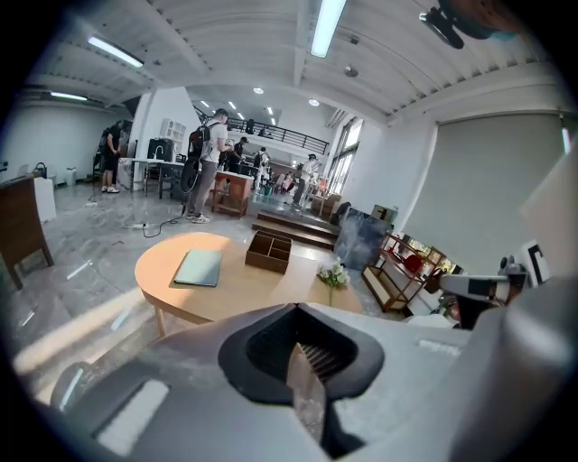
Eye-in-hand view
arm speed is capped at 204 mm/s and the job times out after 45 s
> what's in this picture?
it's a fisheye view of a big, bright workspace with a light wooden table up front, part of a gripper at the bottom, and several people standing around in the back.
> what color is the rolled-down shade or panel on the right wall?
it's a grayish green.
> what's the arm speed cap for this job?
204 mm/s
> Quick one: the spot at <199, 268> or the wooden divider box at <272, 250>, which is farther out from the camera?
wooden divider box
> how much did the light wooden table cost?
can't tell from a photo
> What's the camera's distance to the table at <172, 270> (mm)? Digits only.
402
